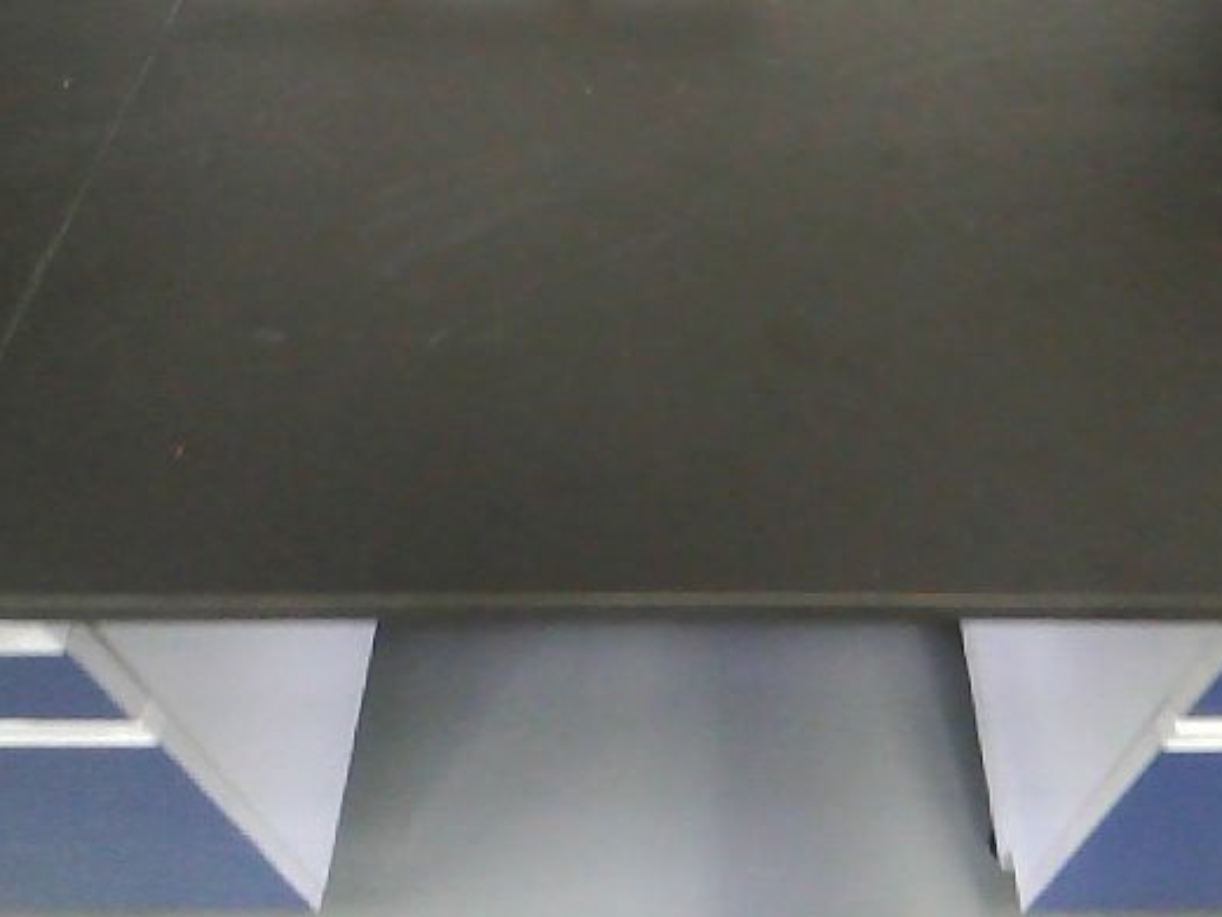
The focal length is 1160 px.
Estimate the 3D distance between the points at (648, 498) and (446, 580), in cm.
11.1
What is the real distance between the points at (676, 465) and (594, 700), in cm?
80.0
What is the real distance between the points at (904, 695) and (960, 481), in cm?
79.9
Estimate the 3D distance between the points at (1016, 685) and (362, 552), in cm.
76.2
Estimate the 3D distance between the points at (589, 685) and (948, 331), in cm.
83.3
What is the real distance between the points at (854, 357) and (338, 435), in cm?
29.2
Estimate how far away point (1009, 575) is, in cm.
58.4
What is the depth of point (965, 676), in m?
1.35
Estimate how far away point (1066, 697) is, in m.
0.99
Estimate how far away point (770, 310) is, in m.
0.70
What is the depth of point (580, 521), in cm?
60.3
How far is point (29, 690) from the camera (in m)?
0.70
